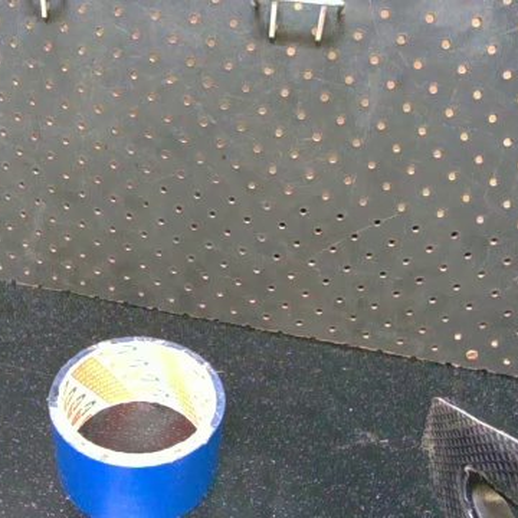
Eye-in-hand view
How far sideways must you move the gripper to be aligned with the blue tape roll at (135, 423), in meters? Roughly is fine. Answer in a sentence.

Measured sideways from the fingers, the position of the blue tape roll at (135, 423) is 0.04 meters left.

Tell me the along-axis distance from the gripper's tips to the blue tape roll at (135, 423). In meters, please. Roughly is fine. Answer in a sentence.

The forward distance from the fingertips along the gripper's axis to the blue tape roll at (135, 423) is 0.13 meters.

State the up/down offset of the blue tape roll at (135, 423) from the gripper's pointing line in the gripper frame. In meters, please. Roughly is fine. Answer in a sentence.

In the wrist view, the vertical jog that puts the tool tip in line with the blue tape roll at (135, 423) is 0.15 meters down.

